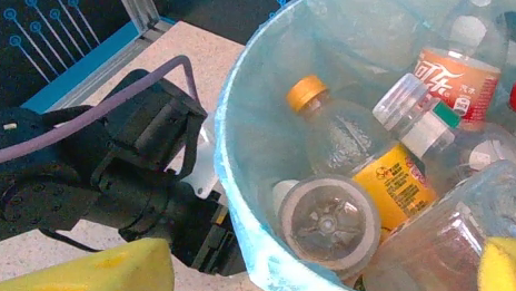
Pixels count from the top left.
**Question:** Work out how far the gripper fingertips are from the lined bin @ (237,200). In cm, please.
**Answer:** 13.8

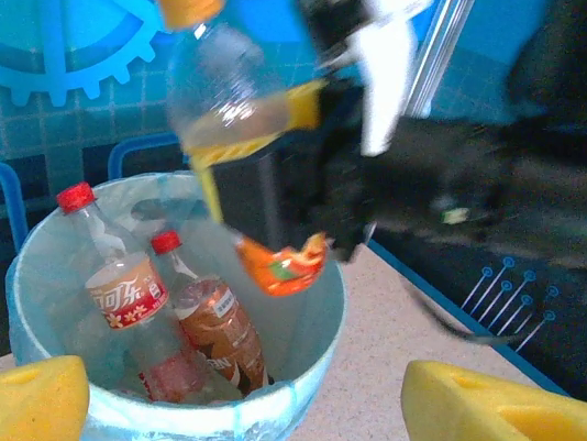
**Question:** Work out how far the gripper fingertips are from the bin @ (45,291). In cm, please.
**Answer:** 29.1

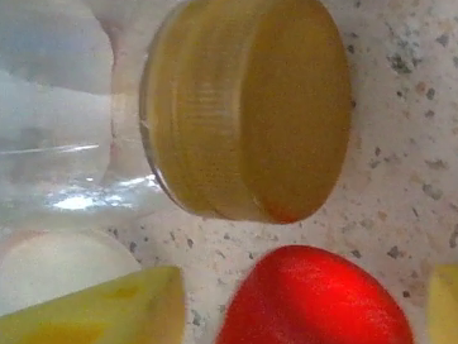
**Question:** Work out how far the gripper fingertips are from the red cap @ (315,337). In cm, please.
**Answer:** 2.4

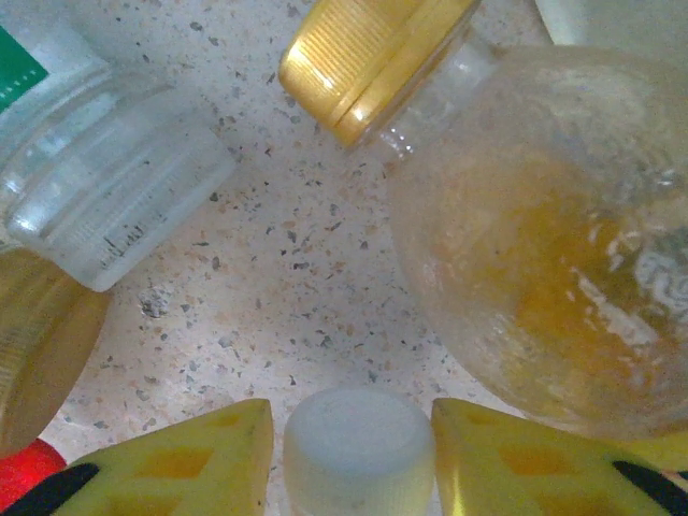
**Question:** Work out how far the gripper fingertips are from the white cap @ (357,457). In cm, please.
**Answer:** 1.5

